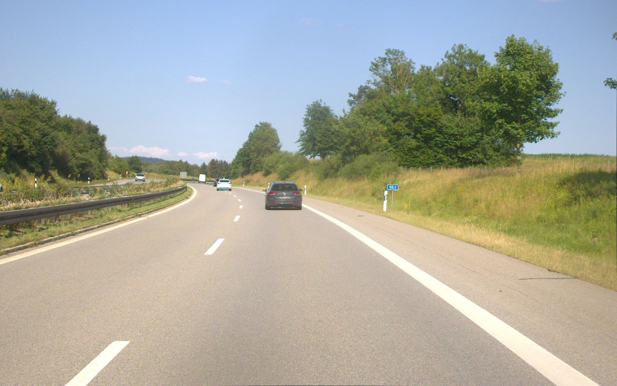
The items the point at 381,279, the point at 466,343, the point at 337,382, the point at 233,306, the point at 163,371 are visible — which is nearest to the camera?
the point at 337,382

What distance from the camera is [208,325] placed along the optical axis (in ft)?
38.4

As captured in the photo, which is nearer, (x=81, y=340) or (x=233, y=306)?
(x=81, y=340)

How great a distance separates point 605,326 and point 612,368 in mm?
2825

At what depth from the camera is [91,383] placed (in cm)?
837

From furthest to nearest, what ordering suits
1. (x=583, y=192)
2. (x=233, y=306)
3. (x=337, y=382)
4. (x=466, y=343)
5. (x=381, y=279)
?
1. (x=583, y=192)
2. (x=381, y=279)
3. (x=233, y=306)
4. (x=466, y=343)
5. (x=337, y=382)

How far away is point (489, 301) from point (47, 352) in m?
6.27

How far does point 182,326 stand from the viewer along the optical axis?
38.3ft

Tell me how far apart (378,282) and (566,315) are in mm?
4592

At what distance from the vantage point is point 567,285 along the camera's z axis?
16.2 metres

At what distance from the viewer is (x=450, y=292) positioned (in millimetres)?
15179

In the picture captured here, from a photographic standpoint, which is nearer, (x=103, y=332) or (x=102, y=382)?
(x=102, y=382)

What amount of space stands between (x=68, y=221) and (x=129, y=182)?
23012 mm

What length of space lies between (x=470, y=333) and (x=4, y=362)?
4554mm

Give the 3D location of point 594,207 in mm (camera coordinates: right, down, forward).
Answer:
(8903, 557, 34084)

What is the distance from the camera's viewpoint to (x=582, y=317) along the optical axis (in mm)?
12467

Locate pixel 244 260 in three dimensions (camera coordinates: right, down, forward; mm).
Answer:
(-1194, 1371, 21312)

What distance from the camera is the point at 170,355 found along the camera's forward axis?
9.73 meters

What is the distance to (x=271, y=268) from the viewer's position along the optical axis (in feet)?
63.3

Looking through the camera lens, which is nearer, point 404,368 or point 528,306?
point 404,368

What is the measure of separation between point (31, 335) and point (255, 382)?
11.5 ft

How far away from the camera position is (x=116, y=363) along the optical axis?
30.5 ft

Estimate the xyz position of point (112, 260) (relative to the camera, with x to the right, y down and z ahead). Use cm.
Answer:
(-375, 137, 2136)
